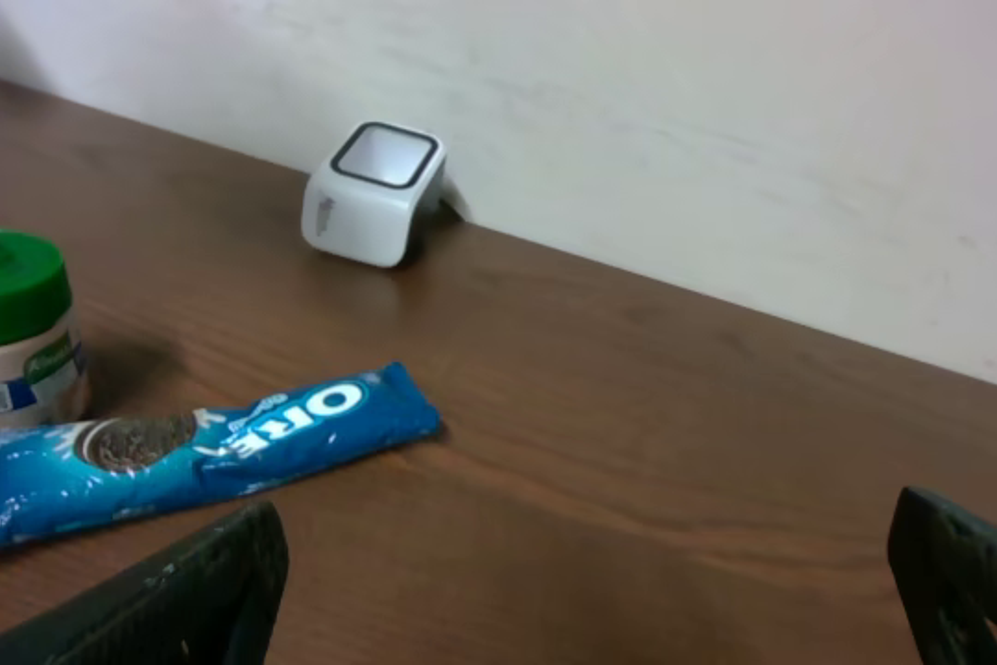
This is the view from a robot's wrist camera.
Q: L/R offset to the jar at (39, 366) from the tips in cm? Roughly is fine.
A: 23 left
Q: How far do the arm's fingertips sit from the ribbed green lid at (32, 289) in cm? Roughly is fine. Just the number.
A: 28
Q: how far ahead along the gripper direction is the blue Oreo pack at (85, 473)
Report lengths in cm. Roughly is fine. Just the number.
A: 12
Q: Give me the side offset to the blue Oreo pack at (85, 473), measured from the fingertips. Report lengths in cm. Roughly is fine.
A: 20 left
Q: The jar at (39, 366) — how far ahead of the fingertips along the approach axis in cm? Roughly is fine. Just the number.
A: 15
